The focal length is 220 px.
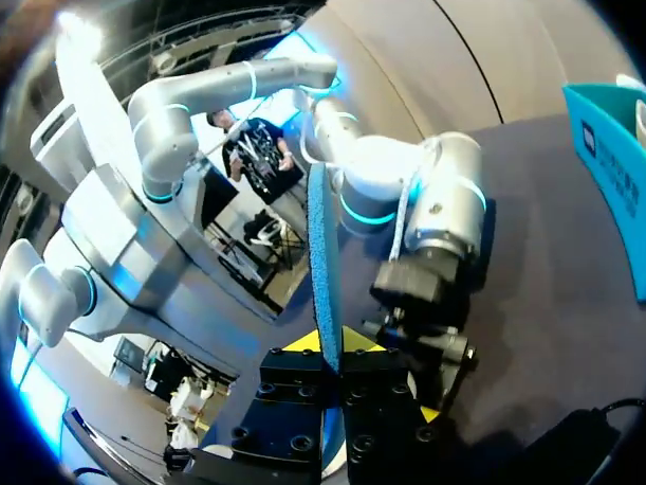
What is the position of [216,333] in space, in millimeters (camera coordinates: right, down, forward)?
(-363, 301, 644)

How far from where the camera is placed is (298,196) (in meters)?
1.678

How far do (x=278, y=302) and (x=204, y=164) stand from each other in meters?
1.823

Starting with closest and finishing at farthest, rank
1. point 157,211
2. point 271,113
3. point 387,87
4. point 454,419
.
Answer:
point 454,419
point 157,211
point 387,87
point 271,113

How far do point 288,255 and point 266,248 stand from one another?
0.313 meters

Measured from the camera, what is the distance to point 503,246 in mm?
241

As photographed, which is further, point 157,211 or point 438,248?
point 157,211

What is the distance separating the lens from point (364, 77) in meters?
1.430

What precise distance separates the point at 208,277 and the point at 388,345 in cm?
65.6

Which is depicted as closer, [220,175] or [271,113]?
[271,113]

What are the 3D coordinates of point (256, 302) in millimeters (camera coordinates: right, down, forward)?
(-268, 237, 840)

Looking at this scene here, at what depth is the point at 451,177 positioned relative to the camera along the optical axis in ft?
0.746

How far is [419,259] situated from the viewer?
21.8cm

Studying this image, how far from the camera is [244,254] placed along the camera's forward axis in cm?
260.8

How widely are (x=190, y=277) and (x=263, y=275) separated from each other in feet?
6.511

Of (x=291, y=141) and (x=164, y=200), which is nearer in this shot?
(x=164, y=200)

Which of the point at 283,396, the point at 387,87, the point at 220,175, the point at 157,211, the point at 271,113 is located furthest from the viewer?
the point at 220,175

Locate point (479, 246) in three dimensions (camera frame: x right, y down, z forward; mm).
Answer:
(176, 4, 207)

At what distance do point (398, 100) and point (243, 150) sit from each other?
4.135 feet

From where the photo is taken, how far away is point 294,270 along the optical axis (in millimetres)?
2362

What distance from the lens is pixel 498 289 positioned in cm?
21.0

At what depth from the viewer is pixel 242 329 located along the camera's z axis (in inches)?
27.31

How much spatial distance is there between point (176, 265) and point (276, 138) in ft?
4.700
